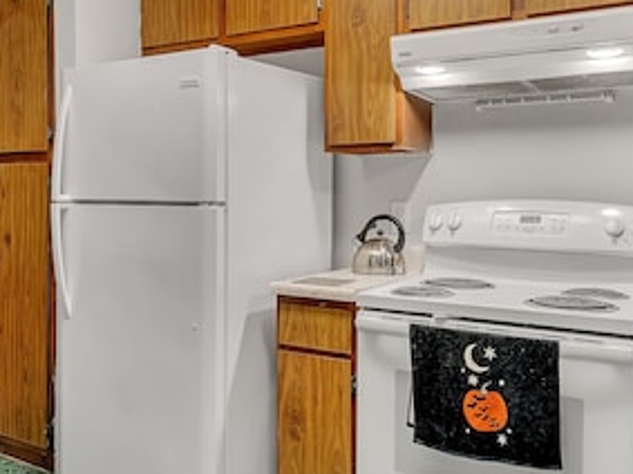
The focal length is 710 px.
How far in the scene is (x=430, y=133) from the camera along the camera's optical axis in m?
2.69

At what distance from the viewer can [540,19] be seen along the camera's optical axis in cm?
217

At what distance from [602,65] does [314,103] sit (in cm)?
101

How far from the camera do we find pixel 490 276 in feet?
8.32

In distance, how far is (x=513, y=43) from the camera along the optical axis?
6.93ft

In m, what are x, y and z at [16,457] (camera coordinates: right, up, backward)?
(-1.35, -0.98, -3.17)

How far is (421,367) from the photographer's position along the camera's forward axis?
2.04 metres

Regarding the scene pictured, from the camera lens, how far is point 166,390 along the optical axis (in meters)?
2.35

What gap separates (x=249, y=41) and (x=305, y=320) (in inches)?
44.5

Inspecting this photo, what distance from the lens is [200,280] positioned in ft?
7.44

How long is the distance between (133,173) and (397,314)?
994 millimetres

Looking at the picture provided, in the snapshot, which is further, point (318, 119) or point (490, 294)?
point (318, 119)

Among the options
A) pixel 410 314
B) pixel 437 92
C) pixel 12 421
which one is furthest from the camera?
pixel 12 421

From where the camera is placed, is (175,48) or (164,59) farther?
(175,48)

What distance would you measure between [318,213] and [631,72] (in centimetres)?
117

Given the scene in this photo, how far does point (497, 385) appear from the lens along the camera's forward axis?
1944 millimetres

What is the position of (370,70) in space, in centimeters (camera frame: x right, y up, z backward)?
(18, 59, -248)

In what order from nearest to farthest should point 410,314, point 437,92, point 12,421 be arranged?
point 410,314 → point 437,92 → point 12,421

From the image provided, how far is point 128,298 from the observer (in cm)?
241

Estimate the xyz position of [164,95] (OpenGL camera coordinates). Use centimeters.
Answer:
(-51, 47, -230)

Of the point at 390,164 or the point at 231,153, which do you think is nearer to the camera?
the point at 231,153

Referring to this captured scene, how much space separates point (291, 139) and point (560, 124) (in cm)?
92

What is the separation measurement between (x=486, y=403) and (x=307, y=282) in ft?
2.37
